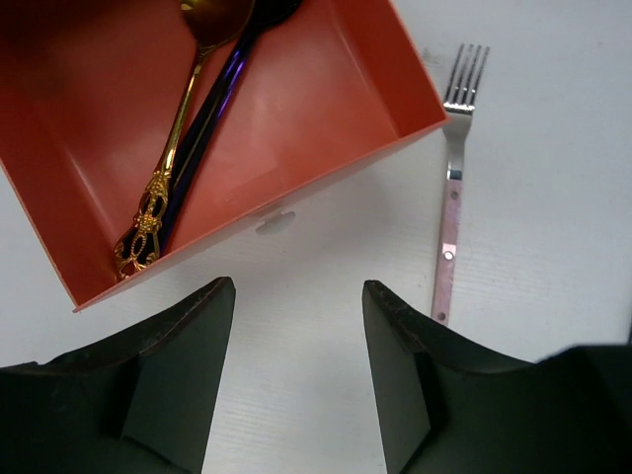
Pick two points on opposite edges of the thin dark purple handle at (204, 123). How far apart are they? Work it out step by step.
Actual size ≈ 11.4 cm
Edges: (163, 219), (243, 34)
Size in the image = √((243 - 163)² + (219 - 34)²) = 202 px
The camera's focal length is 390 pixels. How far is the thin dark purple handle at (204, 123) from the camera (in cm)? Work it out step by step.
Distance = focal length × actual size / size in the image = 390 × 11.4 / 202 = 22.0 cm
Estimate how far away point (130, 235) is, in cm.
21.5
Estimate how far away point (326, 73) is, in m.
0.225
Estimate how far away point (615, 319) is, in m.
0.300
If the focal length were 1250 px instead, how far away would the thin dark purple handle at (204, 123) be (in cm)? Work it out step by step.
Distance = focal length × actual size / size in the image = 1250 × 11.4 / 202 = 70.5 cm
